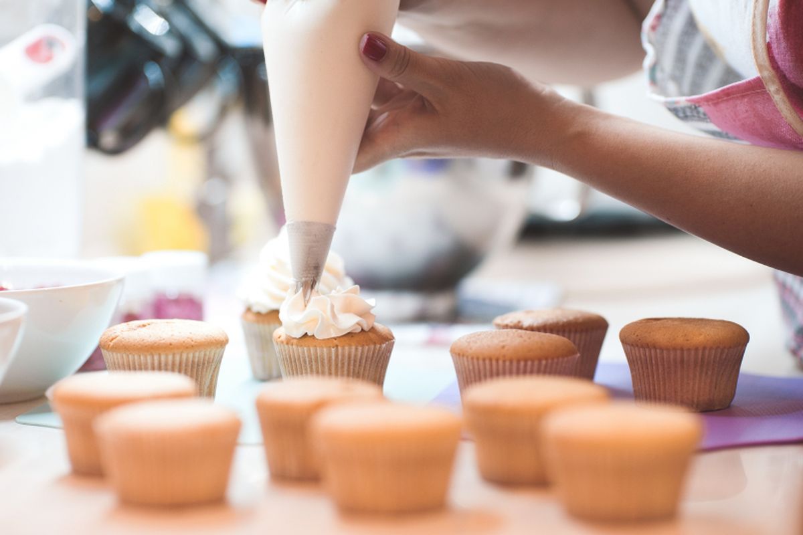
I'm curious how wide the unfrosted cupcake seen at <621, 459> is. Use metres. Roughly is fine. Digits only.
0.06

The swirl of frosting seen at <282, 277> — how wide is it in reality, in metres? Roughly is fine. Digits only.
0.07

Which is nearer in depth, the swirl of frosting seen at <282, 277> or the unfrosted cupcake seen at <621, 459>?
unfrosted cupcake

